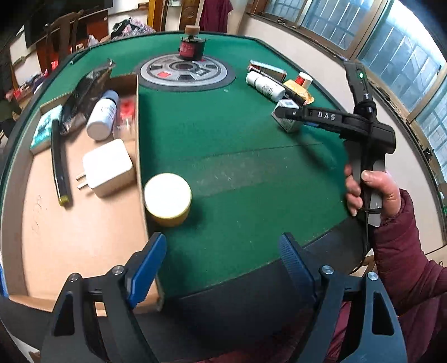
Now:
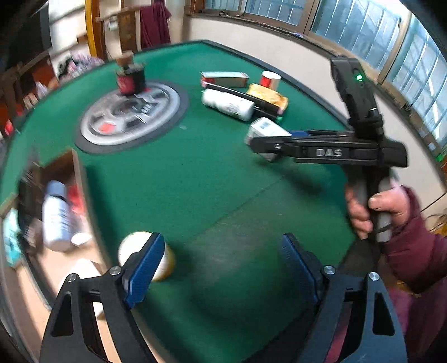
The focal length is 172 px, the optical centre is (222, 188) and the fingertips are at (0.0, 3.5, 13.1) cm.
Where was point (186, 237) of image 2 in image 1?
[208, 156]
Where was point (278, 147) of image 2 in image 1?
[294, 113]
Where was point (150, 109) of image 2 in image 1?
[202, 72]
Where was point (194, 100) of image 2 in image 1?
[239, 79]
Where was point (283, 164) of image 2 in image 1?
[299, 138]
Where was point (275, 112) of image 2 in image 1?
[301, 103]
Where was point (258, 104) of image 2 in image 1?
[289, 94]
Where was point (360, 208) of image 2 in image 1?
[355, 183]
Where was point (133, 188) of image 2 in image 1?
[177, 114]
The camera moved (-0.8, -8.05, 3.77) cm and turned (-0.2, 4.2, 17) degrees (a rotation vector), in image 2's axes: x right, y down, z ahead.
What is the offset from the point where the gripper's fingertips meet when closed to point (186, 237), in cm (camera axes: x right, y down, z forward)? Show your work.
Match in image 1: (208, 156)
Lens distortion: small
Without the rotation = (208, 156) rotated by (0.2, -4.2, -17) degrees = (186, 162)
Shift in y = 162 − 237 = -75 px
Pixels from centre = 162 − 188 = -26 px
Depth = (focal length × move down − pixels from centre × move ahead) ÷ shift = (172 × (-8.05) − (-26) × 3.77) ÷ (-75) = (-1384.6 − (-98.02)) ÷ (-75) = -1286.58 ÷ (-75) = 17.2 cm
Right of the camera ≈ -3.8 cm
Down from the camera ≈ 5.2 cm
From the fingertips = (right, down, depth) − fingertips = (-3.8, 5.2, 17.2) − (0.0, 3.5, 13.1) = (-3.8, 1.7, 4.1) cm
Is that point where the fingertips would close? no
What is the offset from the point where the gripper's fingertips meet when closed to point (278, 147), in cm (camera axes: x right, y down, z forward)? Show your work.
Match in image 1: (294, 113)
Lens distortion: too large to triangulate
Depth ≈ 16.7 cm
Right of the camera ≈ 5.7 cm
Down from the camera ≈ -4.2 cm
From the fingertips = (right, down, depth) − fingertips = (5.7, -4.2, 16.7) − (0.0, 3.5, 13.1) = (5.7, -7.7, 3.6) cm
Is that point where the fingertips would close? no
